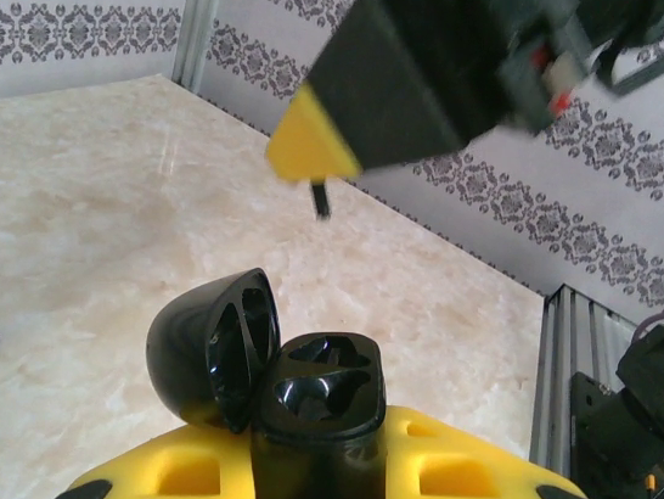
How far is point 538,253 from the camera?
0.739 m

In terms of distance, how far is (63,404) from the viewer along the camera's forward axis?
1.021 ft

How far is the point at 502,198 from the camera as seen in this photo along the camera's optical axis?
72.9cm

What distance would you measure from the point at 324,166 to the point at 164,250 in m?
0.344

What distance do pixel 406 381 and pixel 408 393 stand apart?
15 mm

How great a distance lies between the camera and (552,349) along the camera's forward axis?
59.6cm

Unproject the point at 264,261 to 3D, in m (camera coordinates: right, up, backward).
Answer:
(-0.073, -0.013, -0.515)

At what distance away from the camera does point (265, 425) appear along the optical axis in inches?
2.60

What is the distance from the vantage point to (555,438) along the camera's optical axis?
0.470 metres

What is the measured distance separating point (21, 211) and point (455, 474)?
1.583ft

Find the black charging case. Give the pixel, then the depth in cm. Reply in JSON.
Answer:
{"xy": [315, 437], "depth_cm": 6.3}

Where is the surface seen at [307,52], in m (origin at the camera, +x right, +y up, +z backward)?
(-0.040, 0.313, -0.766)

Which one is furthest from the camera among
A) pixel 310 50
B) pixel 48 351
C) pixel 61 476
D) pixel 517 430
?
pixel 310 50

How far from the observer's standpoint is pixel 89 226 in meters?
0.451

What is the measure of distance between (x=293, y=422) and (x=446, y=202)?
2.402 ft

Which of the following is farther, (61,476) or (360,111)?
(61,476)

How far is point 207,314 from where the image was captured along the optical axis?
0.070m

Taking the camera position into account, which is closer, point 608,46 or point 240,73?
point 608,46
